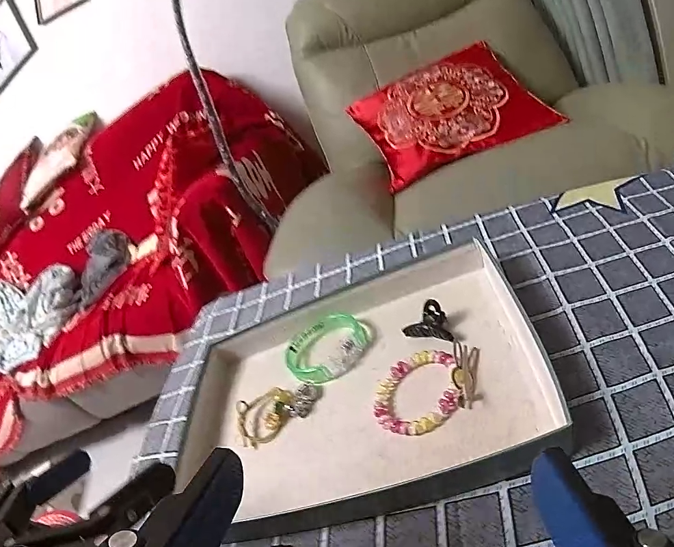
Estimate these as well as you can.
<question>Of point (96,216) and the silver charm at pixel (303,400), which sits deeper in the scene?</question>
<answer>point (96,216)</answer>
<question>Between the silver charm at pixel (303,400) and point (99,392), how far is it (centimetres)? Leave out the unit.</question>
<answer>123.5</answer>
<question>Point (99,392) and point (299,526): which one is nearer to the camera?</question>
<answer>point (299,526)</answer>
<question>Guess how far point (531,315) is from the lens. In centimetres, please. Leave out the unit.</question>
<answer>29.9</answer>
